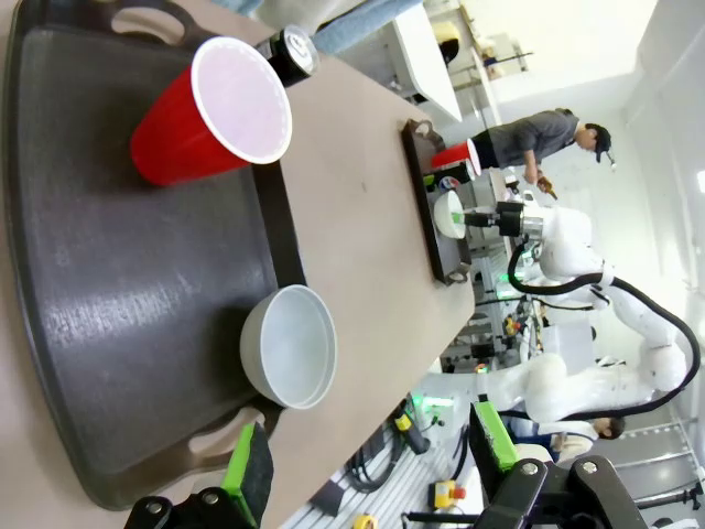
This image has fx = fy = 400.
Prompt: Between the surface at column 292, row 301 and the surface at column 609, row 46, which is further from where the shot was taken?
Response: the surface at column 609, row 46

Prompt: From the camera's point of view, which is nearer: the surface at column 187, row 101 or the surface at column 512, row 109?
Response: the surface at column 187, row 101

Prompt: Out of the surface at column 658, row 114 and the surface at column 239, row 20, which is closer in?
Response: the surface at column 239, row 20

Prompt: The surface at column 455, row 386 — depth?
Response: 44 inches

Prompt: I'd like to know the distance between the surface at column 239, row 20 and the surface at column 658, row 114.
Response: 163 inches

